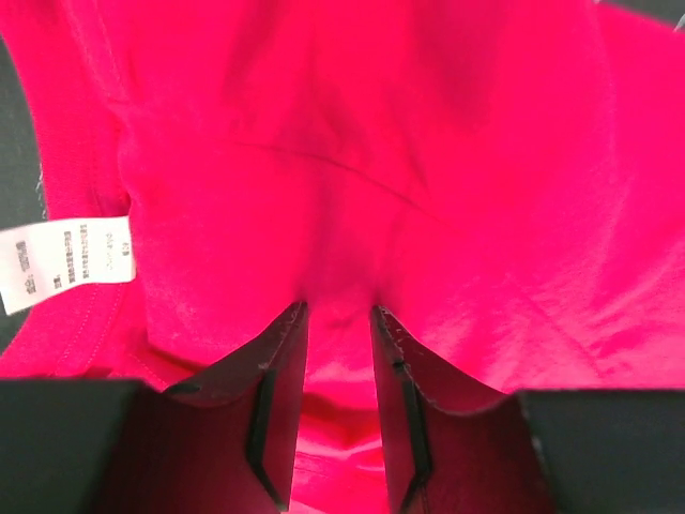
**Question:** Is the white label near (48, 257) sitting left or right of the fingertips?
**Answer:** left

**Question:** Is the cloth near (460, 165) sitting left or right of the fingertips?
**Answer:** right

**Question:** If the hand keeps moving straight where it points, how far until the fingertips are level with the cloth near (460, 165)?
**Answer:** 2.5cm

